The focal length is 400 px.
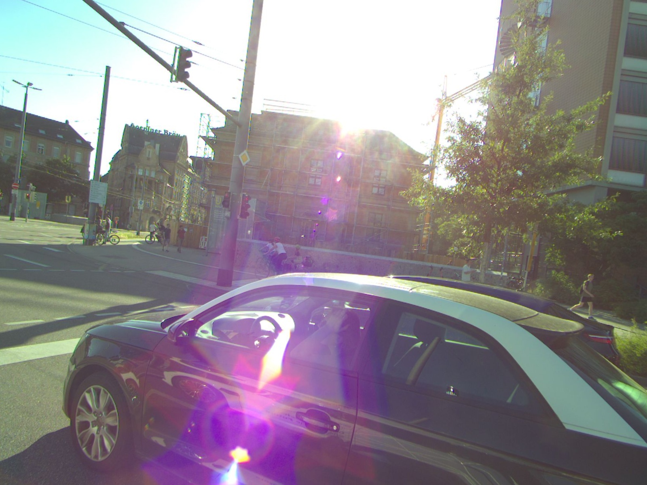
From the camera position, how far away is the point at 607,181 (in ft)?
26.5

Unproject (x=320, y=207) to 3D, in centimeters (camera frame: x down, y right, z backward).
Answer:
(-315, -28, -3744)

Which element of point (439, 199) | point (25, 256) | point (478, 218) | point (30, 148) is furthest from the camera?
point (30, 148)

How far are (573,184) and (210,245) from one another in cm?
2413

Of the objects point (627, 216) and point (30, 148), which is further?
point (30, 148)

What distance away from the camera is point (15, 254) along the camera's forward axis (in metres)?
14.9

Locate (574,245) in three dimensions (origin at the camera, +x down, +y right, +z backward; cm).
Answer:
(18, 1541, -2525)

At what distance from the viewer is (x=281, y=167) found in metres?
38.2

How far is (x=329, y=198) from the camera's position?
36.4 meters

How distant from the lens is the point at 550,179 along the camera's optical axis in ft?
28.9

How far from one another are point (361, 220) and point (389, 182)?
4419 mm

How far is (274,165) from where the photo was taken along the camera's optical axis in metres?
38.2

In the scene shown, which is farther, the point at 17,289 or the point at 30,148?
the point at 30,148

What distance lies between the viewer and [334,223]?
37503 millimetres

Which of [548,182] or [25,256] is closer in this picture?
[548,182]

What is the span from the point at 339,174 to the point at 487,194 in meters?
28.2

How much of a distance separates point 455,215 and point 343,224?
91.4 ft

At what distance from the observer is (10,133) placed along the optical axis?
73530 millimetres

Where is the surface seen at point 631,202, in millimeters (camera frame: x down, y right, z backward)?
(-2716, 21616, -29184)

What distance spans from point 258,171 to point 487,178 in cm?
3104

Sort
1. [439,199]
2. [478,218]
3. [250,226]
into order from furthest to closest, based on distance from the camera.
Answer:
[250,226] → [478,218] → [439,199]

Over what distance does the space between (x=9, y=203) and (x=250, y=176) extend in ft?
190

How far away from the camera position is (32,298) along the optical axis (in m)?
7.33
